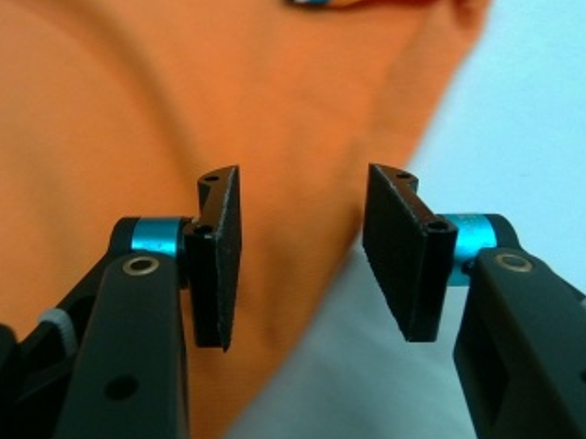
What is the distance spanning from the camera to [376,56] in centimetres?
14.2

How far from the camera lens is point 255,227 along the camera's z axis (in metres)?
0.108

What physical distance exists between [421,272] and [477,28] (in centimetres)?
12.4

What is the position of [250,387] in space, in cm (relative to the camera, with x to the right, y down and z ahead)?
(-1.0, 3.9, 9.3)

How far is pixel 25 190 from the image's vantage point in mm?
119

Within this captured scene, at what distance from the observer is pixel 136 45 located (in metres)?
0.152

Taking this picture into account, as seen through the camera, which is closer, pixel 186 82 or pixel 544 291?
pixel 544 291

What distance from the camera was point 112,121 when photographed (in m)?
0.136

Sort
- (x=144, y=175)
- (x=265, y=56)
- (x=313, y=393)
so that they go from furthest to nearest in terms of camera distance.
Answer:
(x=265, y=56) > (x=144, y=175) > (x=313, y=393)

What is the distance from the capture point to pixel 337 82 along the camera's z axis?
0.446 ft

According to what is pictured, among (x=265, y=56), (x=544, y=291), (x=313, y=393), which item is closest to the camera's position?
(x=544, y=291)

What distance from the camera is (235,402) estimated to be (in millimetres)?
90

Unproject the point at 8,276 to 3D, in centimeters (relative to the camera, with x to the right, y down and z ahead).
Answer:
(-7.7, 1.5, 10.4)

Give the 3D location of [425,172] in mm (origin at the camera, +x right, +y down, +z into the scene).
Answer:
(40, -14, 126)

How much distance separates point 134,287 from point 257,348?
0.038 meters

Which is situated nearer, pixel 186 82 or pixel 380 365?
pixel 380 365

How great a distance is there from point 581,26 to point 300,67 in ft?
0.350

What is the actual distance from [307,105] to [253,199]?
0.040m

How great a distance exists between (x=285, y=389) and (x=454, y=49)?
130 millimetres

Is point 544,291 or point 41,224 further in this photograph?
point 41,224

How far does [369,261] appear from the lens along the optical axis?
0.104 m

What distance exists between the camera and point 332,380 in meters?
0.099

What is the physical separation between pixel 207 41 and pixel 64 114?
60mm
